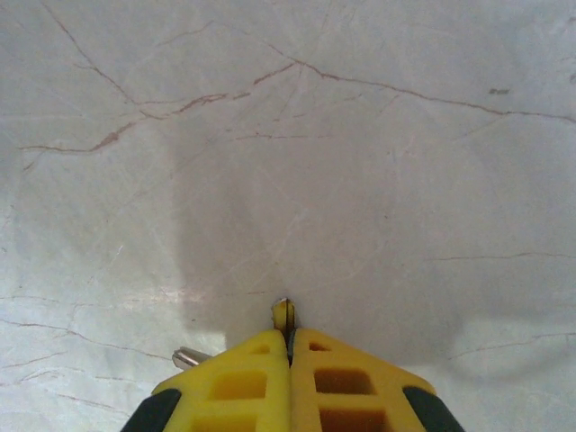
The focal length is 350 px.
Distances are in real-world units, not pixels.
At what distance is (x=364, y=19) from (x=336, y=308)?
0.067 metres

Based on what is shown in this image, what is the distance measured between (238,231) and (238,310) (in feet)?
0.072

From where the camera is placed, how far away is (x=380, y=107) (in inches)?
2.99

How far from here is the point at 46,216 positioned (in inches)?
3.51

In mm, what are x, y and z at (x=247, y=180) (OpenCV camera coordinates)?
(-8, -9, 83)

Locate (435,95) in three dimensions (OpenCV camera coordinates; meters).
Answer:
(0.032, -0.026, 0.074)

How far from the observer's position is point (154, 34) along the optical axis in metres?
0.075

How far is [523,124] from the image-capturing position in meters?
0.075

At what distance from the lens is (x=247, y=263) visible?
8.9 centimetres

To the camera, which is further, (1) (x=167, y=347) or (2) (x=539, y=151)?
(1) (x=167, y=347)

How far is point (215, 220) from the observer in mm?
86

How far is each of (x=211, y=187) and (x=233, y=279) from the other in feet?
0.079

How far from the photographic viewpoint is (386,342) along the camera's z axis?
9.3 cm

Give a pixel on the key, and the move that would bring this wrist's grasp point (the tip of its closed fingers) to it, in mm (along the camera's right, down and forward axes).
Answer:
[283,313], offset (-1, -10, -2)

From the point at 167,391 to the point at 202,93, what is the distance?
0.060m

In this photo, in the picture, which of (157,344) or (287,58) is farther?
(157,344)

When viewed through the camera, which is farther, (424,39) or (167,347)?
(167,347)

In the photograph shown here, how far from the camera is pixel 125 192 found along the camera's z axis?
0.086 meters
